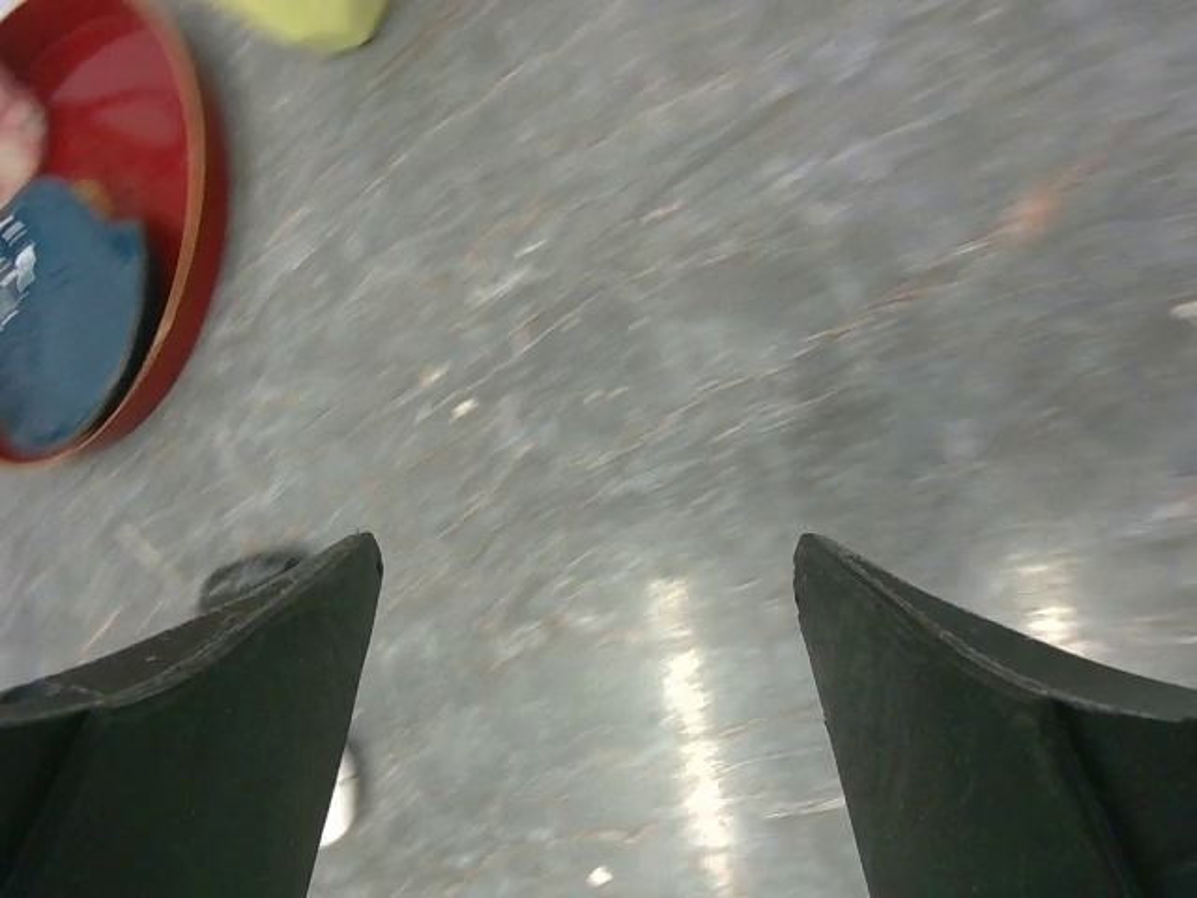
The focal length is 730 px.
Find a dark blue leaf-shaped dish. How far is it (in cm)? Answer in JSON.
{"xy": [72, 266], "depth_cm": 42.3}
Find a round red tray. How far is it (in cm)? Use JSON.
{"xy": [135, 126], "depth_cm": 44.8}
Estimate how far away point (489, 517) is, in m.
0.322
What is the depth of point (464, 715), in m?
0.322
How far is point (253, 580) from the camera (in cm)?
34.8
